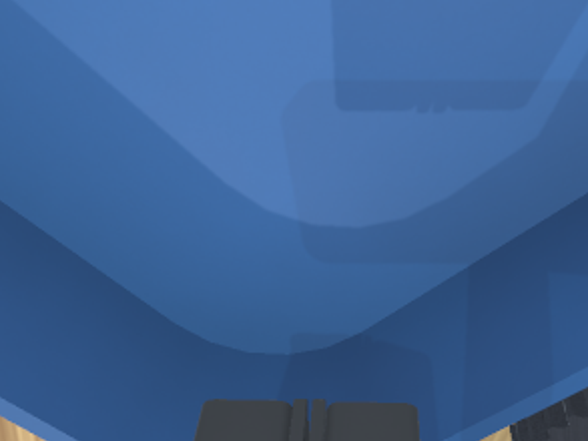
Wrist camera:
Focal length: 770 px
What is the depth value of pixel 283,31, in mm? 130 millimeters
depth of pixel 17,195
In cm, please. 15.3 centimeters
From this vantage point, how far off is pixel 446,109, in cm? 13.6 centimeters
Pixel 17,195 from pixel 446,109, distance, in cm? 8.3 centimeters
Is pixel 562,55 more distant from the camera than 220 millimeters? no
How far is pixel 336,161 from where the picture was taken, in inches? 5.7 inches
